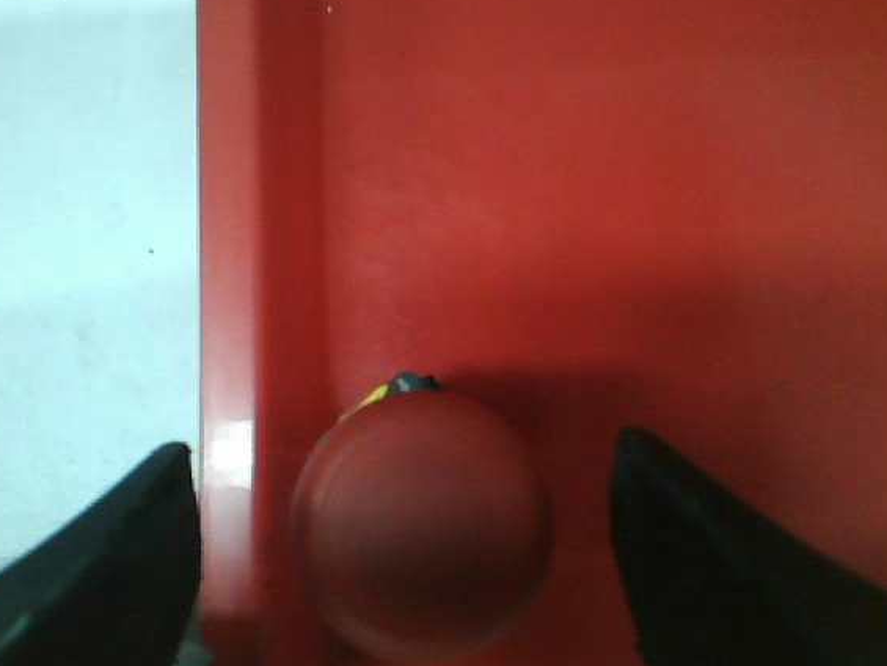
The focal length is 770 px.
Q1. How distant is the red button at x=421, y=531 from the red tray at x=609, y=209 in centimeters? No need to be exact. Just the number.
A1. 11

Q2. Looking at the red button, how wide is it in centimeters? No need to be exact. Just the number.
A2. 4

